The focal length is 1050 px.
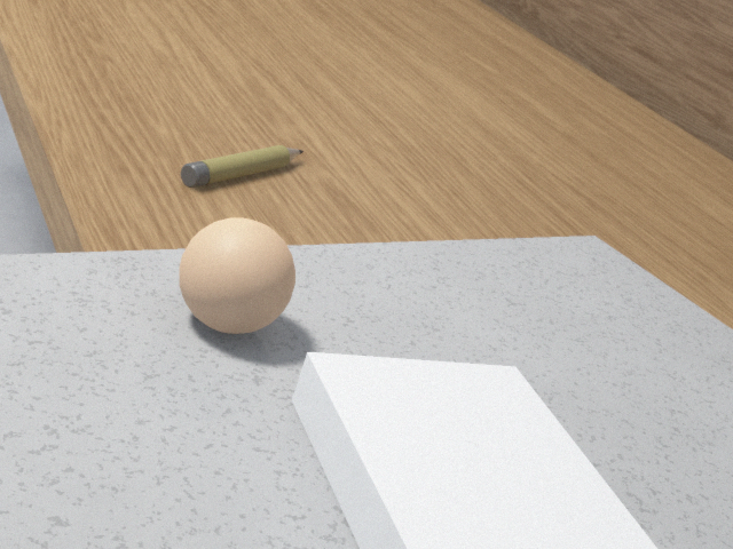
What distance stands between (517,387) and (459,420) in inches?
1.69

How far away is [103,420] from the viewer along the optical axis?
1.134 feet

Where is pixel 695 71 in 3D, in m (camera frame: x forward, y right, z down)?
(1.032, 0.322, -0.199)

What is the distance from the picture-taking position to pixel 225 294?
1.287 feet

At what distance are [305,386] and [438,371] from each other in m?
0.052

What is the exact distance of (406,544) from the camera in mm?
300

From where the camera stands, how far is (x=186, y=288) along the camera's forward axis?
40.1 cm

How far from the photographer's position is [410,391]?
0.375m

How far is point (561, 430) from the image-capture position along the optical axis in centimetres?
38.3

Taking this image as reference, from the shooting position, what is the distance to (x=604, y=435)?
43.7 centimetres

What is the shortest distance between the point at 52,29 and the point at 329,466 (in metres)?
0.458

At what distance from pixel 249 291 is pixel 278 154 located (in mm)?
206

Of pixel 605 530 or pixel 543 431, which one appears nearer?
pixel 605 530

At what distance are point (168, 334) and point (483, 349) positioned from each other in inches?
5.77

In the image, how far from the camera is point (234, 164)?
0.553 meters

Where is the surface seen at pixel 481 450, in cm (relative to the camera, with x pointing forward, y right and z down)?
(35.5, 3.9, 5.9)

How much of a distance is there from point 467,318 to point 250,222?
13.6 centimetres

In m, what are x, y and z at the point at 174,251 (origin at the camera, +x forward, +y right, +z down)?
(0.467, -0.085, -0.010)

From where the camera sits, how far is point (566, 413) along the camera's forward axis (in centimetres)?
44.4
